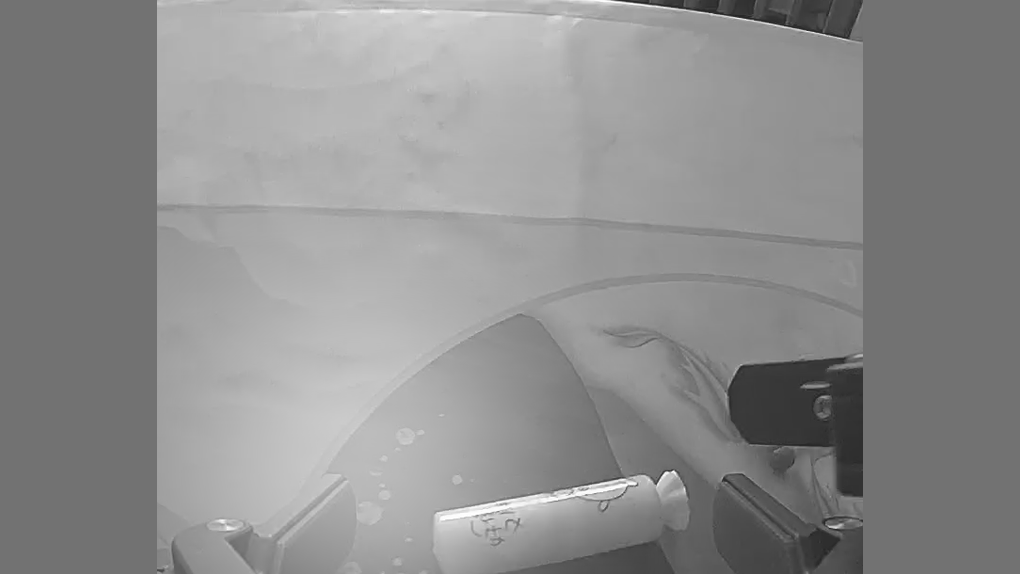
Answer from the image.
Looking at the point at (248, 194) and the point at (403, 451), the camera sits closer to the point at (403, 451).
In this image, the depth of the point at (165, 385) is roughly 0.19 m.
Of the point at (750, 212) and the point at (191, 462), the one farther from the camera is the point at (750, 212).
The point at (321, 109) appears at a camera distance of 0.28 m.
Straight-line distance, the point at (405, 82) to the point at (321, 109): 0.04 m.
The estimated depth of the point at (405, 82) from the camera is 0.30 m.
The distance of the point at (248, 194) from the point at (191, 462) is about 0.11 m.
